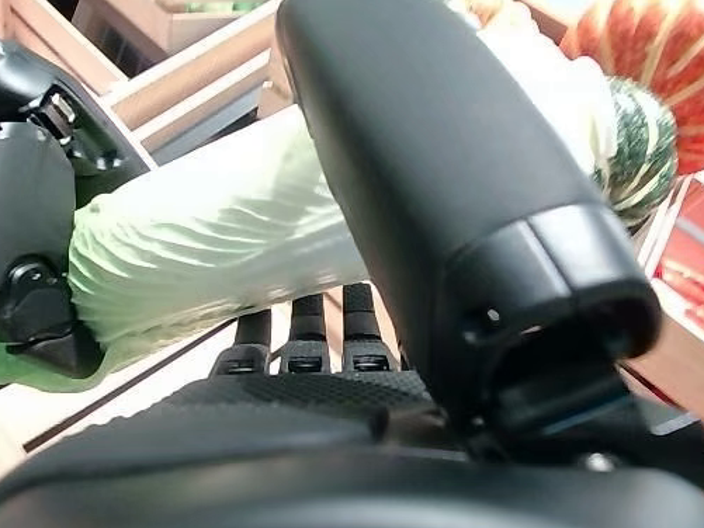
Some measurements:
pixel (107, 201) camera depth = 0.18 meters
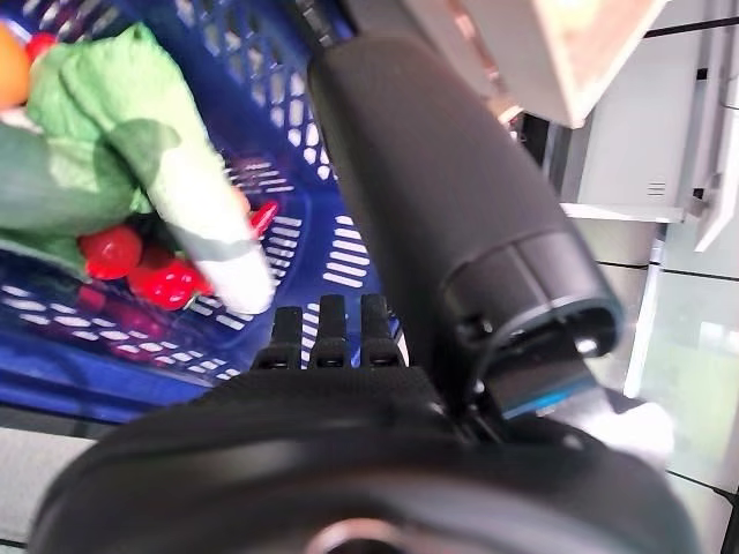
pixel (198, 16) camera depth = 0.28 meters
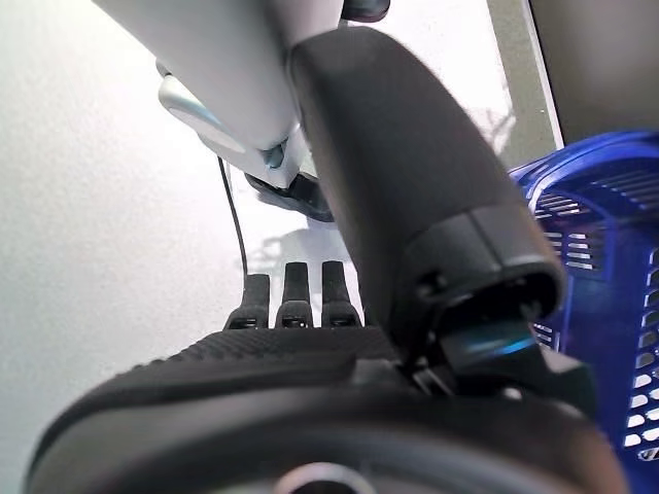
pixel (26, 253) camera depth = 0.59 meters
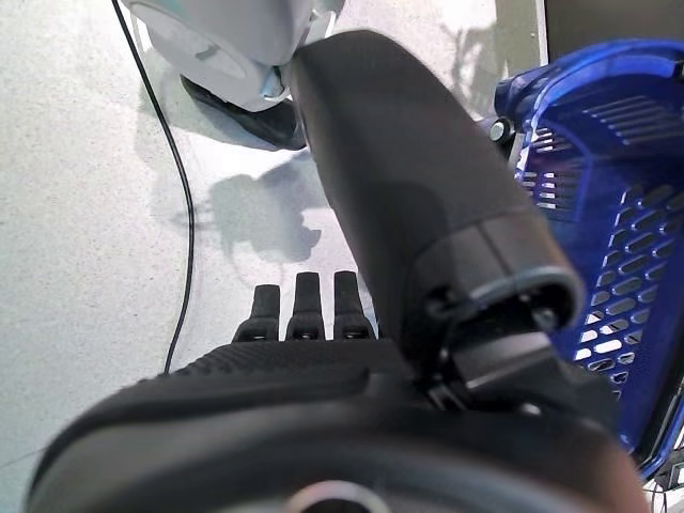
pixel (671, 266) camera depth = 0.36 meters
